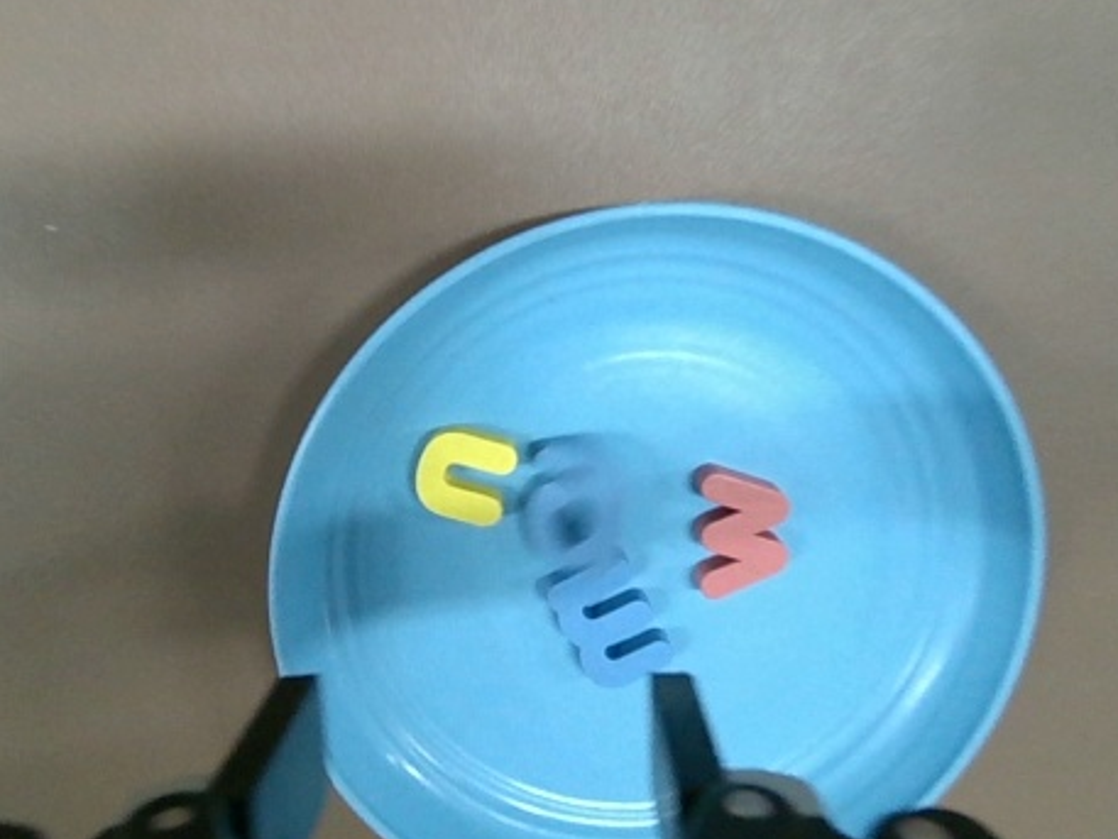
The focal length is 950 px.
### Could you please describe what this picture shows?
A blue plate on a brown surface holds yellow, red and blue letter-shaped pieces, with a blurry blue shape among them and dark gripper fingers at the bottom edge.

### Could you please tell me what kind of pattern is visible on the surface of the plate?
Concentric circular ridges

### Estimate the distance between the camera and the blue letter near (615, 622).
about 25.6 centimetres

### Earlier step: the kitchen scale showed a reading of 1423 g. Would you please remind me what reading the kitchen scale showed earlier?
1423 g

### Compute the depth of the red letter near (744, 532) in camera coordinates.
about 25.3 centimetres

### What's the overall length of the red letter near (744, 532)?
about 3.2 centimetres

